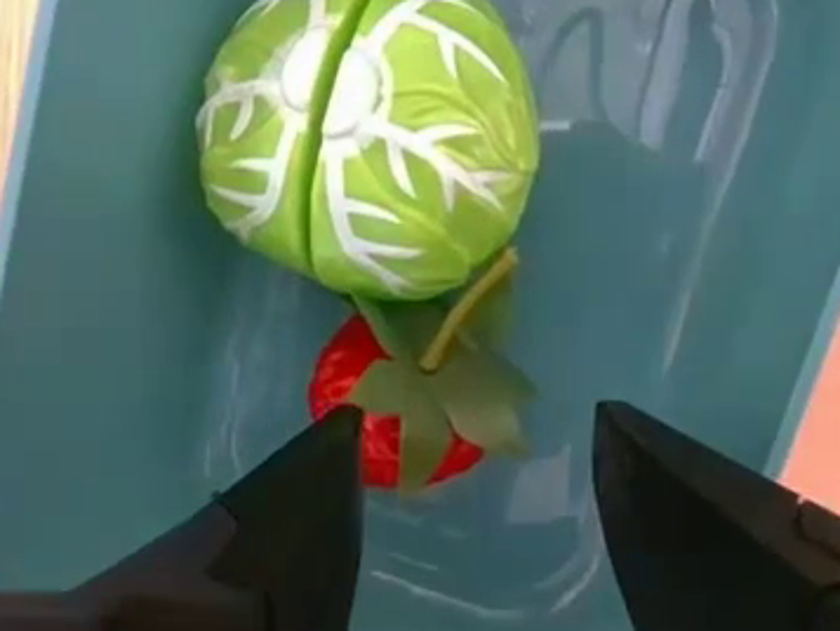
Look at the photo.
am I lined up on the light-green ball at column 363, row 123 to within 2 cm
Write 1 for yes and 0 for no.
=> 0
How far in front of the end effector tip, along its axis, is the red strawberry at column 387, row 427 in centimetres?
=> 1.1
Compute the lateral displacement of the red strawberry at column 387, row 427 from the center of the fingertips. Report lengths in centimetres. Count right as positive.
=> -1.3
